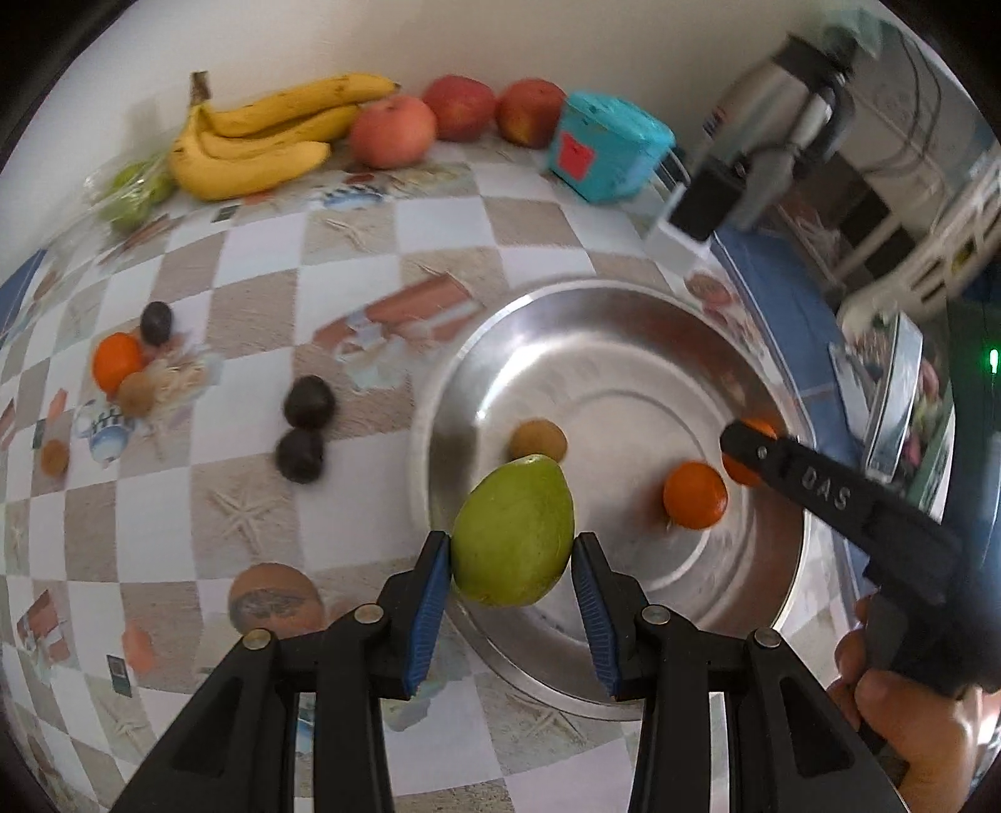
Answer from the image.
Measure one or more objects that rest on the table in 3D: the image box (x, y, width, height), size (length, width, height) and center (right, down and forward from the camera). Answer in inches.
- dark purple fruit: [275, 428, 49, 56]; [0.9, 0.9, 0.8]; [-3.7, 0.9, 6.4] in
- dark purple fruit: [283, 375, 52, 55]; [1.0, 1.0, 0.7]; [-3.7, 0.0, 6.9] in

